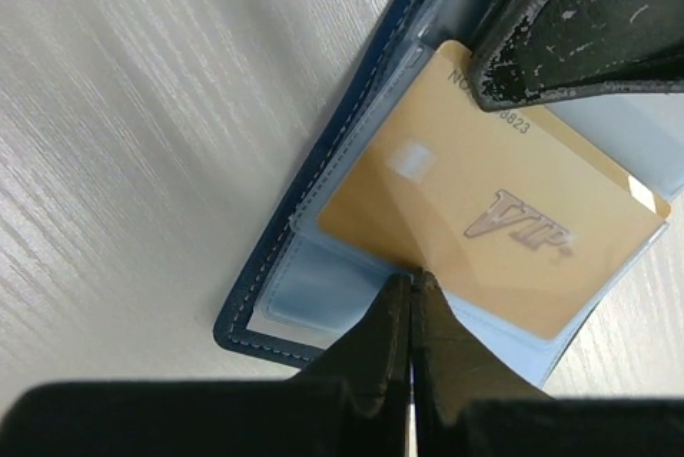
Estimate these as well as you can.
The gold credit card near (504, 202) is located 3 cm from the end effector's fingertips.
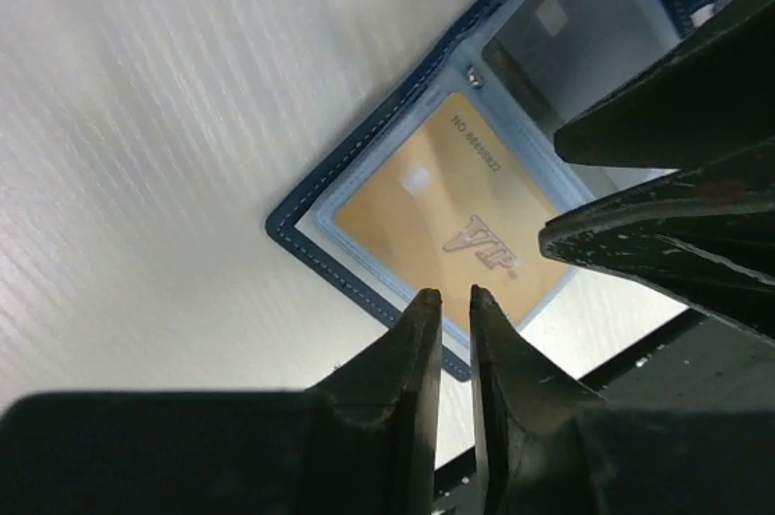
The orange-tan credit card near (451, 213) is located 4 cm from the end effector's fingertips.
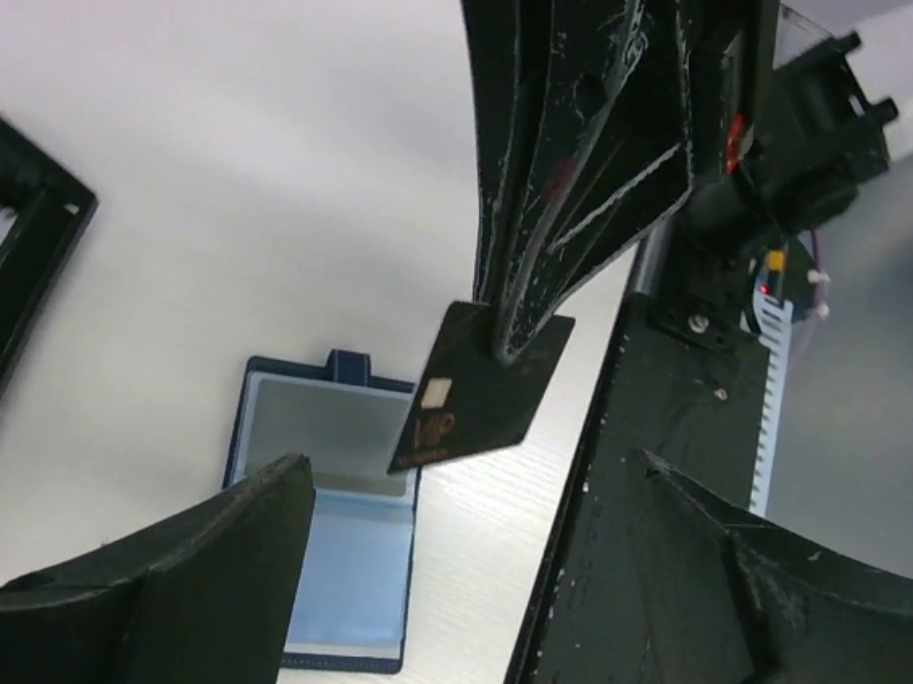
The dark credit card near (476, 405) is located 5 cm from the end effector's fingertips.
